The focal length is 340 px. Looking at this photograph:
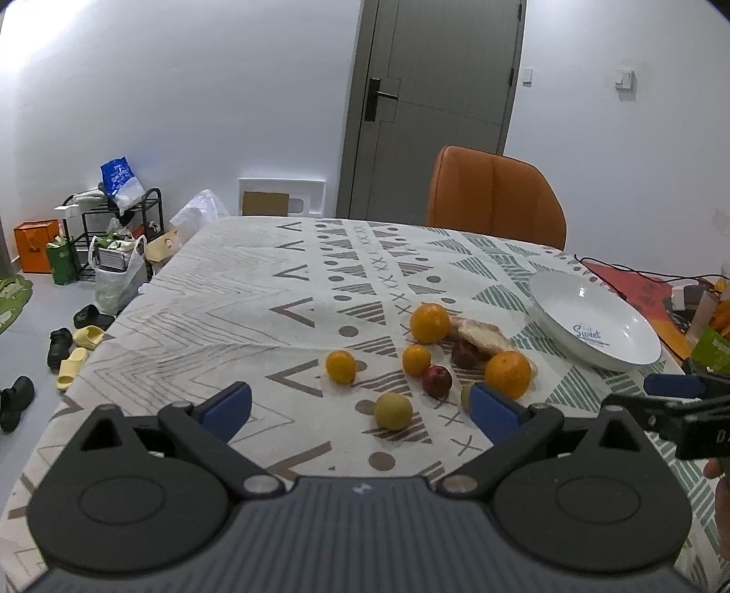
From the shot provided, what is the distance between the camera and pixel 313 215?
5.809 feet

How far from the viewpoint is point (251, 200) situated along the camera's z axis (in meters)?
1.661

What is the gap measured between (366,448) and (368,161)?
5.546 feet

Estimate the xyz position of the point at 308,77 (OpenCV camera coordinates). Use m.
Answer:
(-0.266, -1.132, 1.406)

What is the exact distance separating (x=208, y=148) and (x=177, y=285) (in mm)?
1543

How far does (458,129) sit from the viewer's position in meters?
1.617

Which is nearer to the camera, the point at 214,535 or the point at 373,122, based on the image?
the point at 214,535

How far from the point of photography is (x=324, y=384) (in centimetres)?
26.2

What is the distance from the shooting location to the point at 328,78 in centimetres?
142.2

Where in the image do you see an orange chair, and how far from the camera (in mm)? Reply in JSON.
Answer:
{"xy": [495, 200], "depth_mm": 892}

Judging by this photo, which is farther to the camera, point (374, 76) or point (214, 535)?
point (374, 76)

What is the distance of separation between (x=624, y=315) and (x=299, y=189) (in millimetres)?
1612

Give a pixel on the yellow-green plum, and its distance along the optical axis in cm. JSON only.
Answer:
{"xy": [393, 412], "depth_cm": 22.4}

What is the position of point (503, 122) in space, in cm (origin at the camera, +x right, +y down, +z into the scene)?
(80.5, -103.4, 160.1)

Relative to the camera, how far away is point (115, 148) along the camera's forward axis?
1.394 metres

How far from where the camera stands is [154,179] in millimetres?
1547

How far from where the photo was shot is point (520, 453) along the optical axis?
0.068 meters

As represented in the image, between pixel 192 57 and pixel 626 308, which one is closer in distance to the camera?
pixel 626 308

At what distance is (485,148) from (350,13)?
1.050 meters

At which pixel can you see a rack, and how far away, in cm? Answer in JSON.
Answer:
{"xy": [159, 210], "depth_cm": 161.1}
